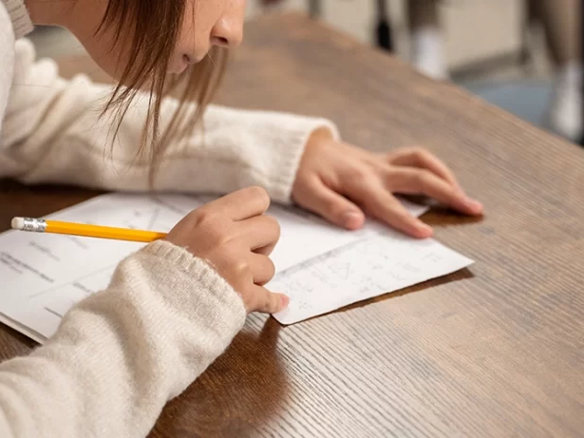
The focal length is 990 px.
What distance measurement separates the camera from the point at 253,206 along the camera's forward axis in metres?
0.78

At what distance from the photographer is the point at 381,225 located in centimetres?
89

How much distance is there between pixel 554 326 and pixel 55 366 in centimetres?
36

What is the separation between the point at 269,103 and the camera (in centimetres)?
112

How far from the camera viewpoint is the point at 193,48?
767mm

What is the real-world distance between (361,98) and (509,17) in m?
2.02

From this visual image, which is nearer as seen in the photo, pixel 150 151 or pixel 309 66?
pixel 150 151

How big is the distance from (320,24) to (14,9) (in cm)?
64

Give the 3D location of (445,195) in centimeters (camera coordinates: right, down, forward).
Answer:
(14, -2, 90)

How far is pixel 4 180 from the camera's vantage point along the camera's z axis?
992mm

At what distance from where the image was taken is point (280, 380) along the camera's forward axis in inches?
27.1

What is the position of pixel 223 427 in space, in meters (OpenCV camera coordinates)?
(-0.04, 0.14, 0.65)

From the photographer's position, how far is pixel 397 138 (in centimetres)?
103

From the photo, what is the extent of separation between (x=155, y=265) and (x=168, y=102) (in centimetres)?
35

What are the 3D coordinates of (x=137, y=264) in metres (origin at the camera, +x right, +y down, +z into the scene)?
(-0.11, 0.03, 0.70)

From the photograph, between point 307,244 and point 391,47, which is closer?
point 307,244

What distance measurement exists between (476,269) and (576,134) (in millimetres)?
1476

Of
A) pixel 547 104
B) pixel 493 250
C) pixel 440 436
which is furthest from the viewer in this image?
pixel 547 104

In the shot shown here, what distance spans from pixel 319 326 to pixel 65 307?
0.20 meters

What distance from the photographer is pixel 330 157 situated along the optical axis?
945 mm

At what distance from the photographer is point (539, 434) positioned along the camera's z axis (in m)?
0.63

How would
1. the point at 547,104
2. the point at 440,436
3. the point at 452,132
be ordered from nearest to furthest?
the point at 440,436, the point at 452,132, the point at 547,104

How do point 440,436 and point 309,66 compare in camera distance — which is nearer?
point 440,436
